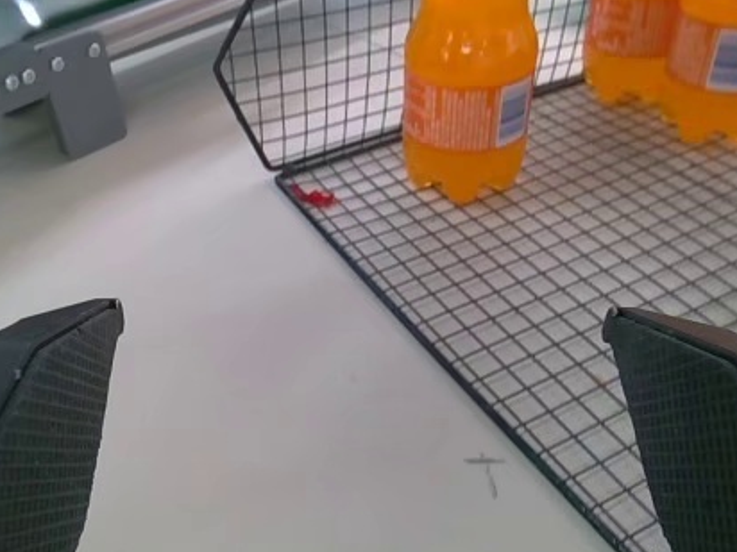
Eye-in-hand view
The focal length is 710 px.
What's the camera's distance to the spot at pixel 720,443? Maybe 3.1 in.
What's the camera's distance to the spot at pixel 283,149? Maybe 16.2 in.
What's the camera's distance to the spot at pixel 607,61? Maybe 16.7 in.
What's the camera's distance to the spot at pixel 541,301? Maybe 12.2 in.
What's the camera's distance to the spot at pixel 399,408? Maybe 10.5 in.
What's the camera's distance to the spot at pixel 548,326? Maybe 11.8 in.
